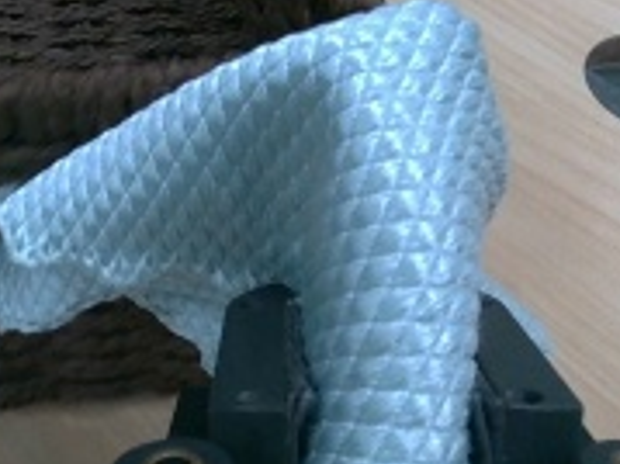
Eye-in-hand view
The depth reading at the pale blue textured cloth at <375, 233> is 8cm.
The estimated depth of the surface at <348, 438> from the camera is 8cm.
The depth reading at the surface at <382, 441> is 7cm.
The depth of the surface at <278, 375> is 8cm.
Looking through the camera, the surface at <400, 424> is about 7cm away.
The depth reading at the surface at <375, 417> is 8cm.
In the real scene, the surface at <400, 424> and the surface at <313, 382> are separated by 1cm, point to point.
